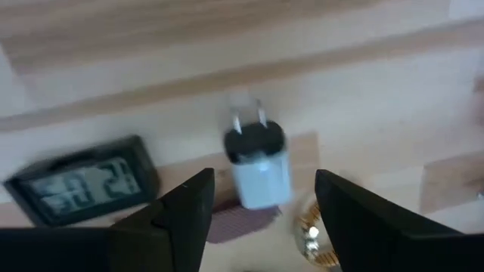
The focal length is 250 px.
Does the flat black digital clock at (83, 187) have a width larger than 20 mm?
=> Yes
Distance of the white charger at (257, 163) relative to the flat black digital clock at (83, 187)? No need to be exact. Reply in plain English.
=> The direct distance between the flat black digital clock at (83, 187) and the white charger at (257, 163) works out to 0.09 m.
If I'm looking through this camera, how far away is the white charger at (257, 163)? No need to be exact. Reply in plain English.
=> From the lens, the white charger at (257, 163) is about 0.11 m away.
